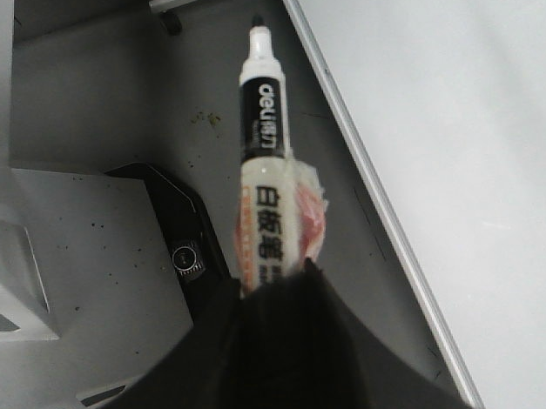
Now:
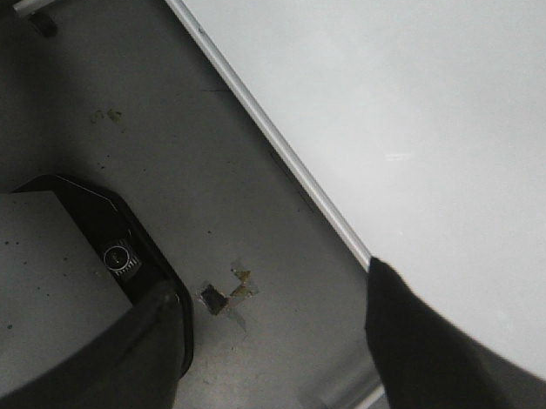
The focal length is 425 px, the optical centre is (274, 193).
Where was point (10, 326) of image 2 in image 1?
[77, 308]
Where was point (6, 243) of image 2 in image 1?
[92, 224]
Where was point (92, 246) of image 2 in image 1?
[165, 240]
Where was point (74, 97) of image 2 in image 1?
[182, 96]
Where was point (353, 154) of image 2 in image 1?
[464, 230]
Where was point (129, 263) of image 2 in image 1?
[194, 266]
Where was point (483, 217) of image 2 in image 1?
out of view
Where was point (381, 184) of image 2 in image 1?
[491, 273]
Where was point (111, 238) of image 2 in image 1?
[184, 236]
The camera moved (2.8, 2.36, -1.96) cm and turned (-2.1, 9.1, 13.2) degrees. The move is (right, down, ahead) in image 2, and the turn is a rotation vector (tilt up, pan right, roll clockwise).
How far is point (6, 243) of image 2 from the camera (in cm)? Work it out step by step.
In image 1: (92, 224)
Lens distortion: small
Without the rotation = (92, 224) rotated by (2.1, -9.1, -13.2) degrees = (19, 263)
Disparity in y = 263 - 243 = 20 px
Pixels from centre = 263 - 193 = 70 px
Depth = (focal length · move down - pixels from centre · move ahead) / disparity = (425 · 2.36 - 70 · (-1.96)) / 20 = (1003 - (-137.2)) / 20 = 1140.2 / 20 = 57.0 cm
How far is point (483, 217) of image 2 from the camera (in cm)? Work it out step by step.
In image 1: out of view, so can't triangulate
Estimated depth ≈ 33.1 cm
